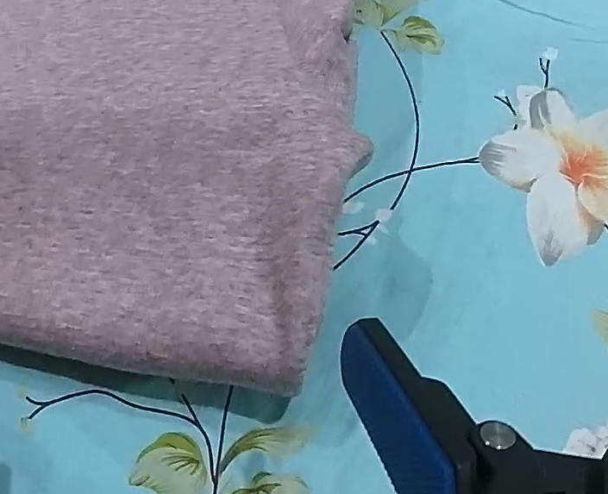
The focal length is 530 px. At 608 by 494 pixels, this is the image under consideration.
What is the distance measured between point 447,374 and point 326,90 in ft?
0.440

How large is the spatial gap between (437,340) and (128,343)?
0.428 feet

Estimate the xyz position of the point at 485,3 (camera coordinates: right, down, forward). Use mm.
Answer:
(129, -149, 309)

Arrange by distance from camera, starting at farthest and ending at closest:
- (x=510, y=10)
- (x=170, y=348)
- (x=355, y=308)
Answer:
1. (x=510, y=10)
2. (x=355, y=308)
3. (x=170, y=348)

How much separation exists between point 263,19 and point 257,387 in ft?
0.578

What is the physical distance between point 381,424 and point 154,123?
0.169 meters

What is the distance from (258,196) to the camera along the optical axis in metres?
0.209

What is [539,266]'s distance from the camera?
0.781ft

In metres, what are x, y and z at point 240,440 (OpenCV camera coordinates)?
(-0.022, 0.080, 0.208)

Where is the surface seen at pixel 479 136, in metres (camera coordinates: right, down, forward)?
(0.099, -0.056, 0.276)

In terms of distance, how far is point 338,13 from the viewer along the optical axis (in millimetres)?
256

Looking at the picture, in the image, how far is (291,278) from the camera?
0.638 ft

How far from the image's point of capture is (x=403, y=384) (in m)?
0.103

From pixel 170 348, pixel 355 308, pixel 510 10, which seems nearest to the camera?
pixel 170 348

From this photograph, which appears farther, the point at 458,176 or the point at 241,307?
the point at 458,176

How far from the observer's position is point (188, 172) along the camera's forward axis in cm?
21.5

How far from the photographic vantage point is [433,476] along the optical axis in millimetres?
85

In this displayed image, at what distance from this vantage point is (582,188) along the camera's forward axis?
0.253m

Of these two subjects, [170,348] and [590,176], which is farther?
[590,176]

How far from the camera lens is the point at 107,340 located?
7.66 inches

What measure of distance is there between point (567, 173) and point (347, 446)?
0.175m

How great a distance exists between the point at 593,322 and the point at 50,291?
0.800 feet
